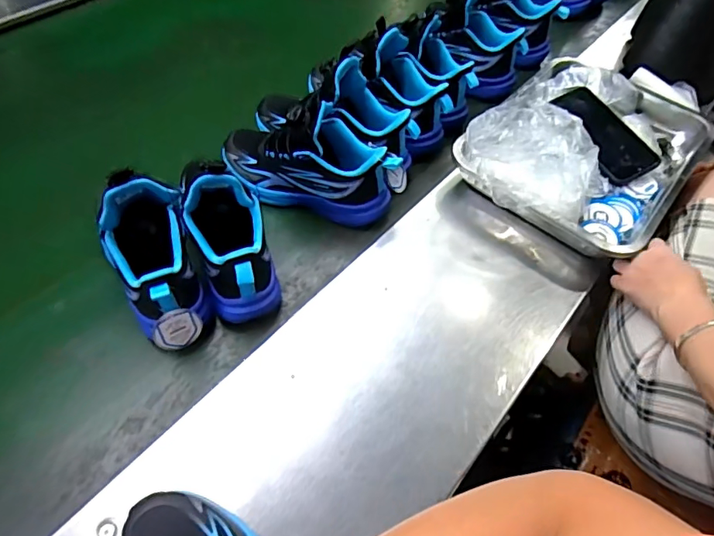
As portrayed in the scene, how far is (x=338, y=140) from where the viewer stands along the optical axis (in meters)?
0.63

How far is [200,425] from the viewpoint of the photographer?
1.555ft

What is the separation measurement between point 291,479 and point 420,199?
1.284ft

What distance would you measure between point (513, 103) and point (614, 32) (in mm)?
492

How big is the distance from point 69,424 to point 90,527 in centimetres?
11.4

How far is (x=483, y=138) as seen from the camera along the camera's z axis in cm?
59.4

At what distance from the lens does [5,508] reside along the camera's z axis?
0.45m

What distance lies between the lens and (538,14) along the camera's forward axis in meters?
0.83

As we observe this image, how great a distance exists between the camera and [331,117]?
2.063 ft

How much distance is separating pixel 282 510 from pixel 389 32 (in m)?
0.59

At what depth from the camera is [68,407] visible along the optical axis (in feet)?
1.66

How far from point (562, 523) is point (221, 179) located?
0.42m

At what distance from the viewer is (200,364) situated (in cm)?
54.2

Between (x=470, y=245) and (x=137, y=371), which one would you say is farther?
(x=470, y=245)

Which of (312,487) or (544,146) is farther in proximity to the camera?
(544,146)

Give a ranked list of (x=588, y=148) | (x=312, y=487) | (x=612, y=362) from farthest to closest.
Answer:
(x=588, y=148)
(x=612, y=362)
(x=312, y=487)

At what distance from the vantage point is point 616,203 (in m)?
0.65

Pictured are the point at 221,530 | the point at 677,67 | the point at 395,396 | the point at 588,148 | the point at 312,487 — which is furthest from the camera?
the point at 677,67

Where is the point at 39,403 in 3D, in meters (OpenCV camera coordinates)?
(-0.325, 0.139, 0.503)

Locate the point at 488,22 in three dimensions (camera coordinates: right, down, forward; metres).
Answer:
(0.212, -0.396, 0.792)

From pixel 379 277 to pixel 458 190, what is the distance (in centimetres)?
20.2

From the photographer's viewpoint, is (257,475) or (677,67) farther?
(677,67)

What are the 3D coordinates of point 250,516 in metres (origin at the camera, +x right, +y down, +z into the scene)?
(-0.093, 0.218, 0.431)
